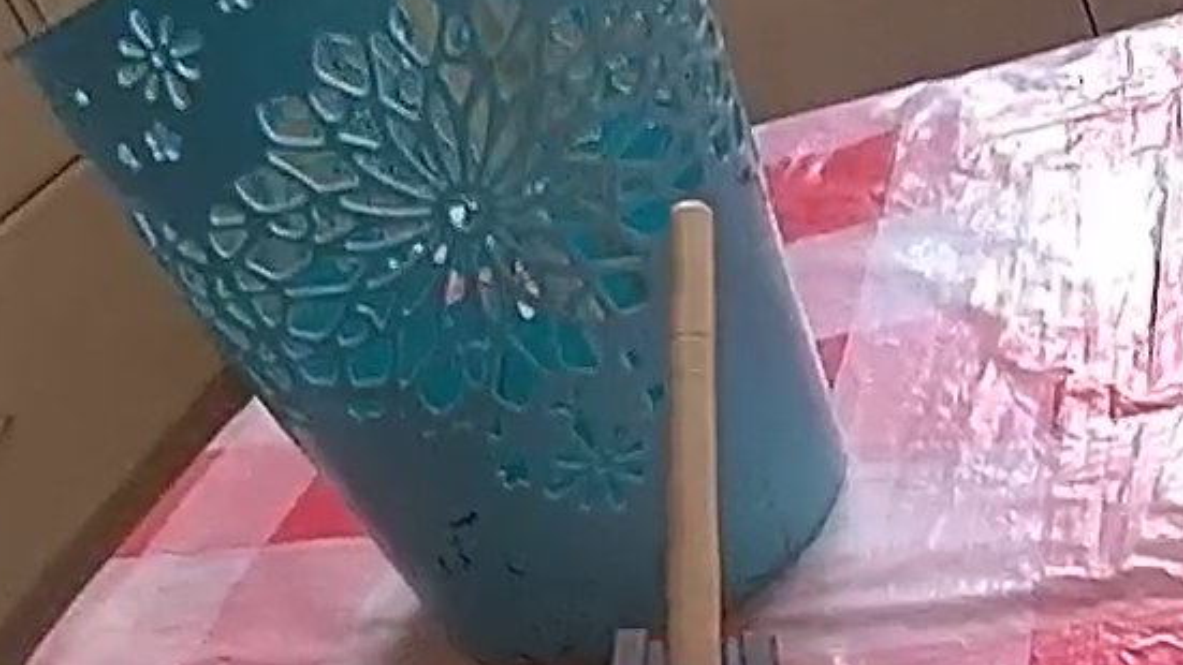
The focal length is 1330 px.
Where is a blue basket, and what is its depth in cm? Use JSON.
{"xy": [406, 123], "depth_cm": 19.9}
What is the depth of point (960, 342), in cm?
30.5
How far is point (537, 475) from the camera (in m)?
0.235
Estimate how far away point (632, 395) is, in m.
0.234
